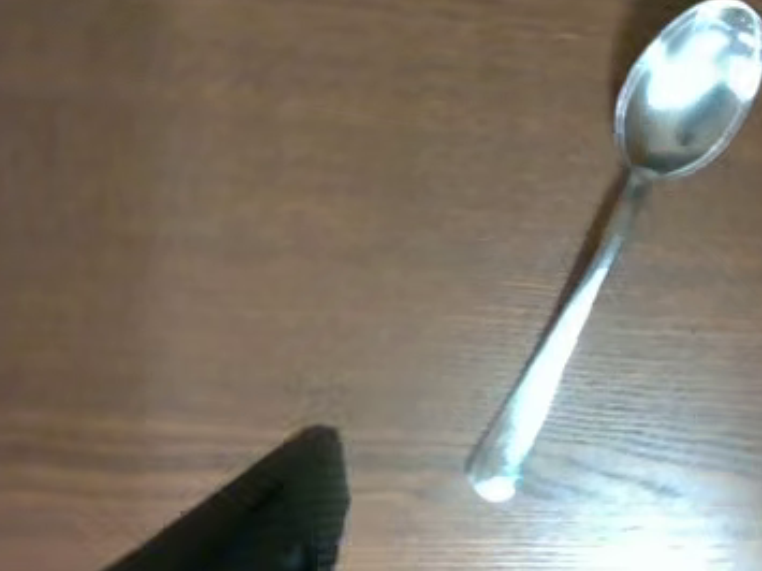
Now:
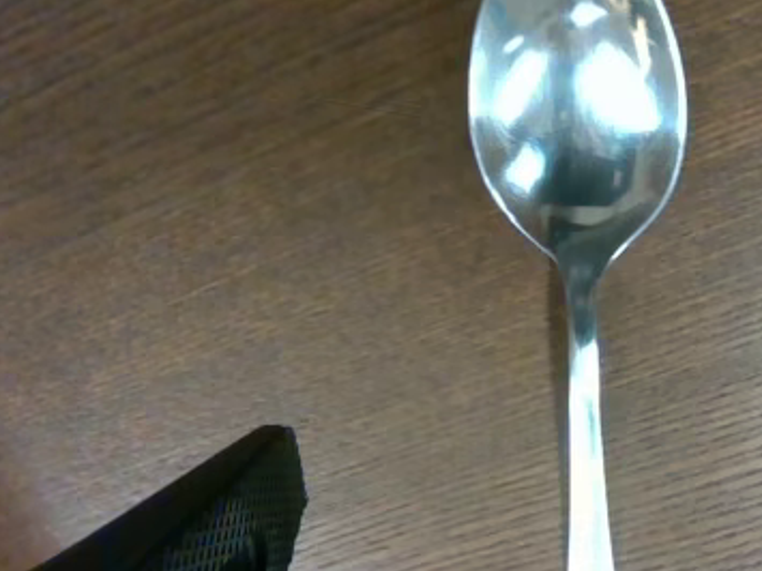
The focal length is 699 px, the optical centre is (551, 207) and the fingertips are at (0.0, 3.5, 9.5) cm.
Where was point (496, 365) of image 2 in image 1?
[558, 213]
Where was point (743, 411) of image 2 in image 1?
[690, 298]
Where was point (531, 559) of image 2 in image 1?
[515, 342]
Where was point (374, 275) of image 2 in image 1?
[517, 126]
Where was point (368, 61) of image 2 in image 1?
[584, 7]
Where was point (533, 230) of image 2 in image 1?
[632, 143]
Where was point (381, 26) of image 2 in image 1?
out of view
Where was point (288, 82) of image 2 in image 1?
out of view
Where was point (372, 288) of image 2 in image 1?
[511, 133]
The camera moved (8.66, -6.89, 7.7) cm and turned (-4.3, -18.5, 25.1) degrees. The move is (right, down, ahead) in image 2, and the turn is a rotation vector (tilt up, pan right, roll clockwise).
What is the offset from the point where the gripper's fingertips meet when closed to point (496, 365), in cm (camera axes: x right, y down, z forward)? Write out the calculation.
Same point in image 1: (558, 213)
Lens distortion: small
Without the rotation = (558, 213) rotated by (4.3, 18.5, -25.1) degrees = (776, 106)
Parallax in x = 776 - 496 = 280 px
Pixels from centre = 776 - 551 = 225 px
Depth = (focal length · move right - pixels from centre · move ahead) / parallax = (699 · 8.66 - 225 · 7.7) / 280 = (6053.34 - 1732.5) / 280 = 4320.84 / 280 = 15.4 cm
Right of the camera = (x - centre x) · depth / focal length = (496 - 551) · 15.4 / 699 = -1.2 cm
Down from the camera = (y - centre y) · depth / focal length = (365 - 207) · 15.4 / 699 = 3.5 cm
From the fingertips = (right, down, depth) - fingertips = (-1.2, 3.5, 15.4) - (0.0, 3.5, 9.5) = (-1.2, 0.0, 5.9) cm
If I closed now, would that point be between the fingertips? no
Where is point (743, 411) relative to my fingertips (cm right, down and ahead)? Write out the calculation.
Same point in image 1: (690, 298)
Lens distortion: small
Without the rotation = (690, 298) rotated by (4.3, 18.5, -25.1) degrees = (960, 125)
Parallax in y = 125 - 411 = -286 px
Pixels from centre = 125 - 207 = -82 px
Depth = (focal length · move down - pixels from centre · move ahead) / parallax = (699 · (-6.89) - (-82) · 7.7) / (-286) = (-4816.11 - (-631.4)) / (-286) = -4184.71 / (-286) = 14.6 cm
Right of the camera = (x - centre x) · depth / focal length = (743 - 551) · 14.6 / 699 = 4.0 cm
Down from the camera = (y - centre y) · depth / focal length = (411 - 207) · 14.6 / 699 = 4.3 cm
From the fingertips = (right, down, depth) - fingertips = (4.0, 4.3, 14.6) - (0.0, 3.5, 9.5) = (4.0, 0.8, 5.1) cm
If I closed now, would that point be between the fingertips? no
